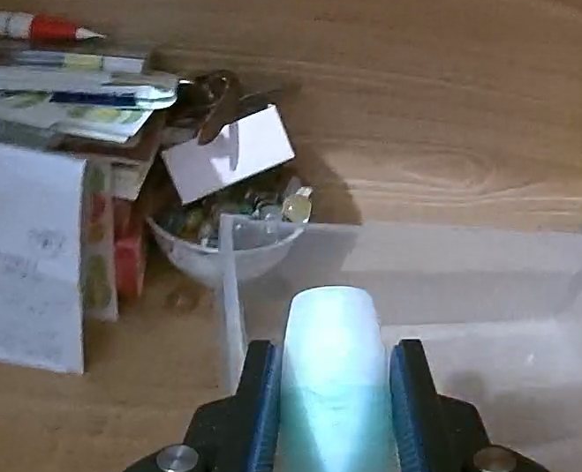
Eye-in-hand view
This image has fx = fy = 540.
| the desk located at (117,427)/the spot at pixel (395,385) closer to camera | spot at pixel (395,385) |
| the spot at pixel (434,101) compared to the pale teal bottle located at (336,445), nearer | pale teal bottle located at (336,445) |
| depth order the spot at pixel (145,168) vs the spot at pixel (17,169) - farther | spot at pixel (145,168) |
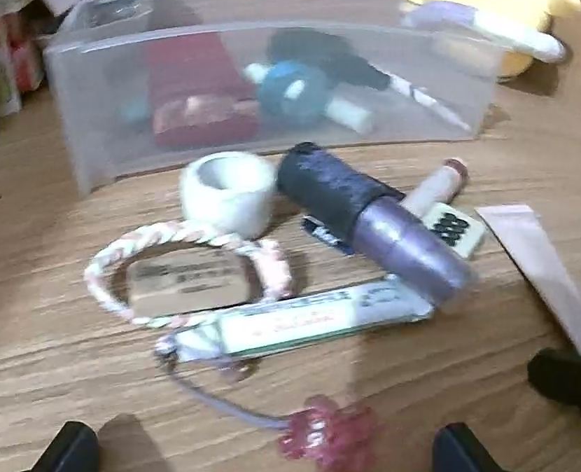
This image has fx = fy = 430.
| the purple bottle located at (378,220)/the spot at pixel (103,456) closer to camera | spot at pixel (103,456) |
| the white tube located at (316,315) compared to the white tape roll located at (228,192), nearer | white tube |
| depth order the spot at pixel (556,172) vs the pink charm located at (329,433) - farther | spot at pixel (556,172) |
